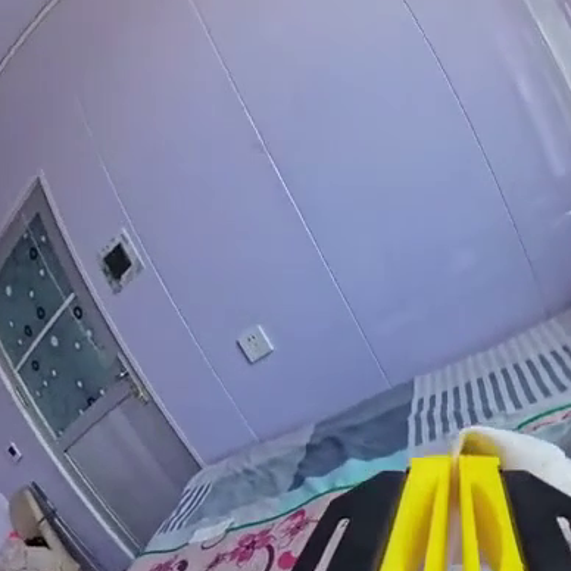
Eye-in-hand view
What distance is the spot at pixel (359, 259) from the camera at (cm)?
~141.7 cm
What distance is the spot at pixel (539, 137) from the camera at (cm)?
~117.9 cm
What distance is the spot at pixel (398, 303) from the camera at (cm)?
~138.0 cm
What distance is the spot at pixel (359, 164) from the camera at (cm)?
~139.2 cm
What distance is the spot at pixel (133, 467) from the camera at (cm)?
~195.9 cm
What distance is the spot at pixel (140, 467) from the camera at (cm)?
~193.9 cm
